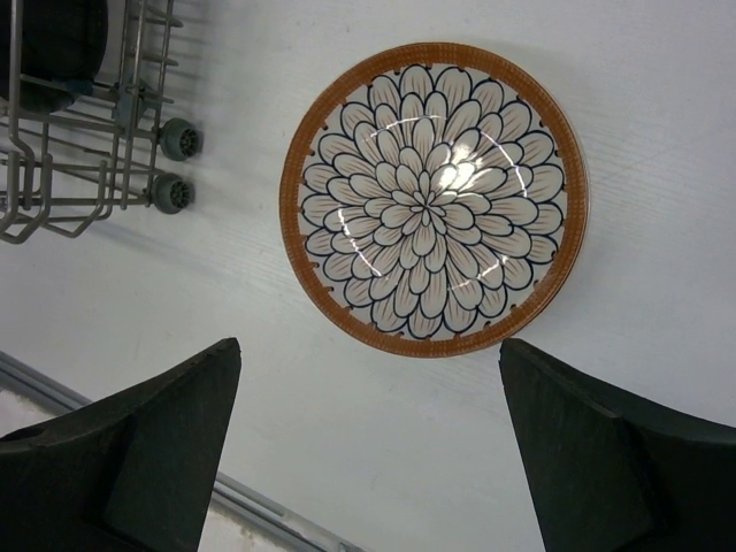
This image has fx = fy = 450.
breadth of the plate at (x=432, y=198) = 20.3 cm.
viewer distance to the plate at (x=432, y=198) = 32.5 cm.
